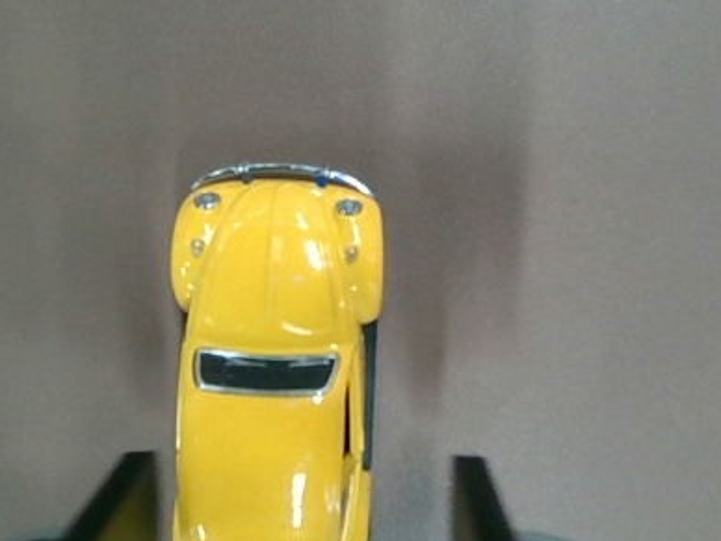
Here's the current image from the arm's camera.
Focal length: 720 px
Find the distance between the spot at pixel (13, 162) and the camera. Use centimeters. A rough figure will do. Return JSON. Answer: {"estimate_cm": 16}
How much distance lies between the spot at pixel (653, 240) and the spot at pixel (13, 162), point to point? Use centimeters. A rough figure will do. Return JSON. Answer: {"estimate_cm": 15}
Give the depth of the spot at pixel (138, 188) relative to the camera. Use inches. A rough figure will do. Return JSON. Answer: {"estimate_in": 6}
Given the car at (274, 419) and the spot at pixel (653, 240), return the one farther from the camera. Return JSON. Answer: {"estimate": "spot at pixel (653, 240)"}
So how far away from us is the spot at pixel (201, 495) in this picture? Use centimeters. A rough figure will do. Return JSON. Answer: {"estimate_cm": 14}
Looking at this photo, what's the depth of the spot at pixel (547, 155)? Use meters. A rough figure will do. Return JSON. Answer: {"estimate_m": 0.16}
